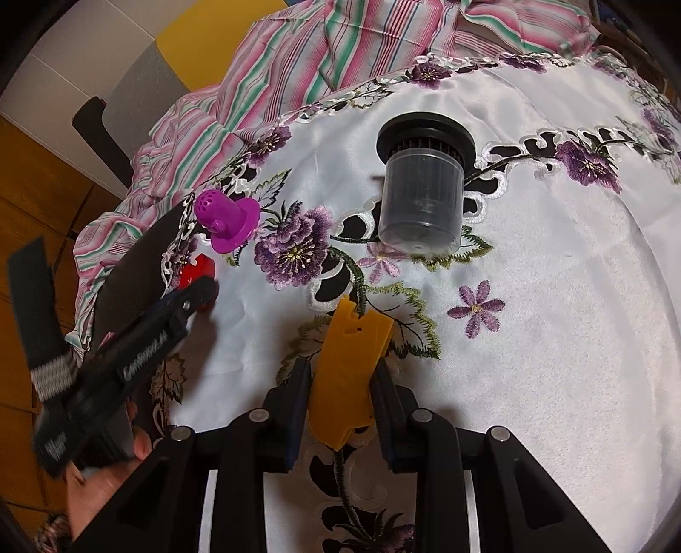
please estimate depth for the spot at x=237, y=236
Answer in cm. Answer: It's 20.1 cm away.
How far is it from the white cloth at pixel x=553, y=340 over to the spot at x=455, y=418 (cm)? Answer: 6.1 cm or so.
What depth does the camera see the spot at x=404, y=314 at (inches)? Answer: 5.1 in.
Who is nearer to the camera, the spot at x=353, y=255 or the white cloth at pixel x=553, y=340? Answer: The white cloth at pixel x=553, y=340 sits closer.
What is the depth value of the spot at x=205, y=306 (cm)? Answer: Its depth is about 18.6 cm.
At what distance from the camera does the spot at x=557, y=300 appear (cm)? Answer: It's roughly 9.7 cm from the lens.
